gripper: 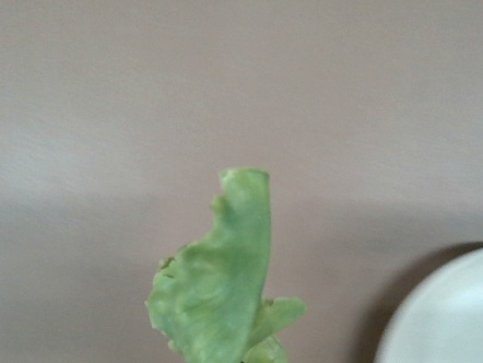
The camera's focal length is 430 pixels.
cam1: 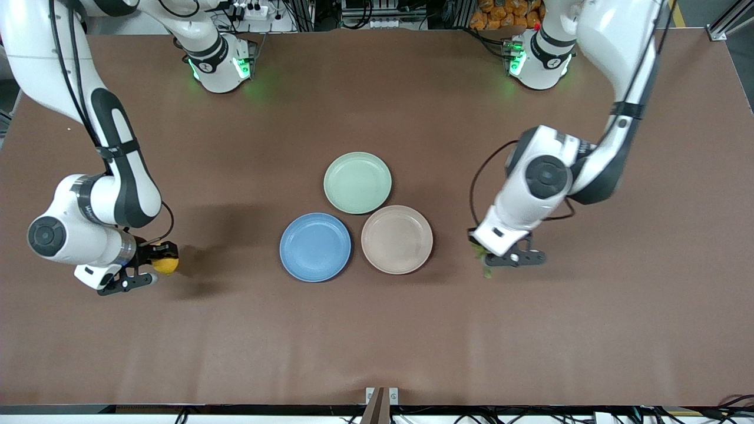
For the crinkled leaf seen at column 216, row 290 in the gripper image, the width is 0.03m.
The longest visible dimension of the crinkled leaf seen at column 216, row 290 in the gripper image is 0.06m.
